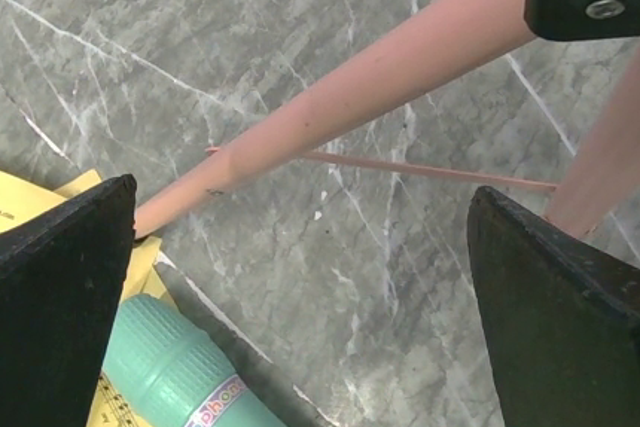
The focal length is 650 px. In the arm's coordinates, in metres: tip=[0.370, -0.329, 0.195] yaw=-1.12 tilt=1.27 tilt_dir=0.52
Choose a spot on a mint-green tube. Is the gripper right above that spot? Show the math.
Mint-green tube: at (167, 368)
Spot straight below the gripper: (389, 287)
Gap right in the picture ≈ -0.094 m
Gap up in the picture ≈ -0.038 m
Picture right, in the arm's axes = (cos(yaw), sin(yaw)) = (cos(-1.12), sin(-1.12)) = (0.436, -0.900)
Picture up, in the arm's axes = (-sin(yaw), cos(yaw)) = (0.900, 0.436)
Move = gap right * picture right + gap up * picture up = -0.094 * (0.436, -0.900) + (-0.038) * (0.900, 0.436) = (-0.075, 0.068) m
New position = tip + move = (0.370, -0.329) + (-0.075, 0.068) = (0.295, -0.261) m
Distance to move = sqrt((-0.075)^2 + 0.068^2) = 0.101 m
Lined up (within 0.02 m)? 0.101 >= 0.02, so no
